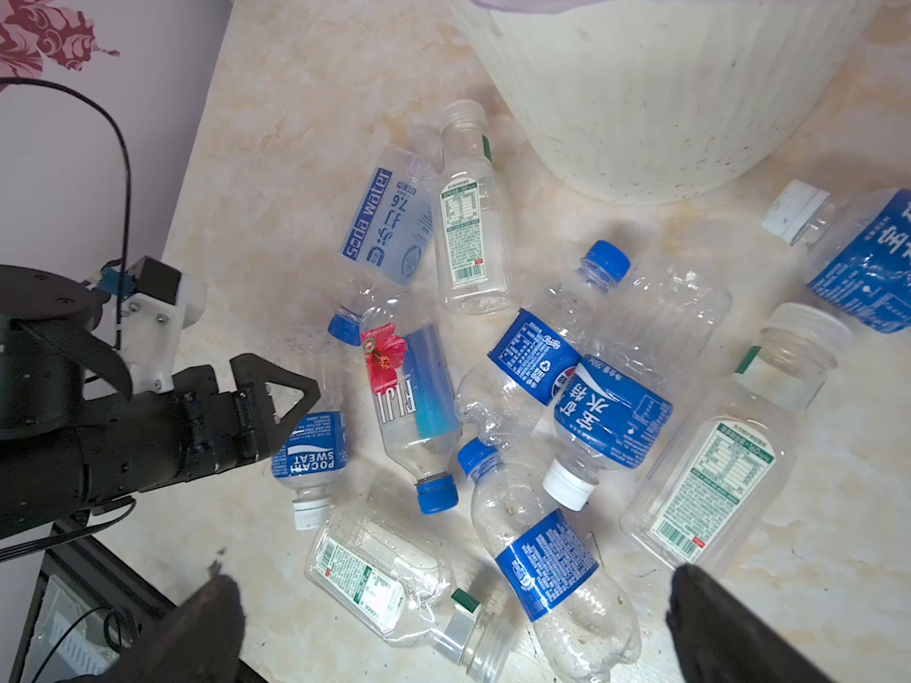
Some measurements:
- Which direction of camera yaw, left or right, would take the white-labelled bottle located at (714,482) farther from the middle of the image?
a) left b) right
- a
- Hooking the blue-labelled bottle located at (614,408) and towing it rightward across the picture would take it which way, toward the centre or away from the centre?
a) toward the centre b) away from the centre
- b
